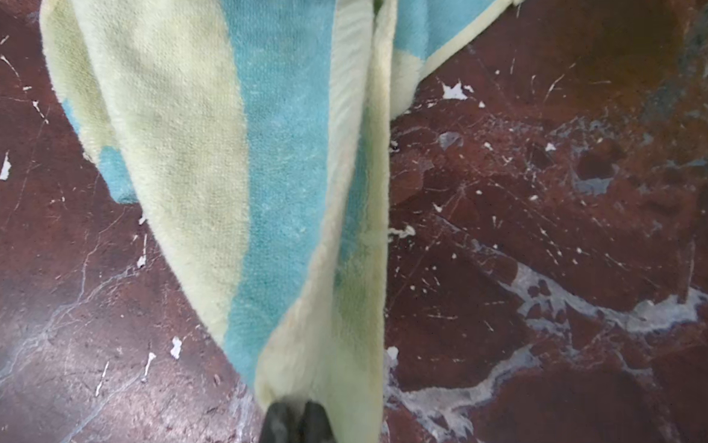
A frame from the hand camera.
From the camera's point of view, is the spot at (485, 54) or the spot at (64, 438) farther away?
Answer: The spot at (485, 54)
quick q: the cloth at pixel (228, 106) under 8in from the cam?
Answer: Yes
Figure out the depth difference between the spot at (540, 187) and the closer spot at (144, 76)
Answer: About 2.4in
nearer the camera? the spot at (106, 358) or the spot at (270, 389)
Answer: The spot at (270, 389)
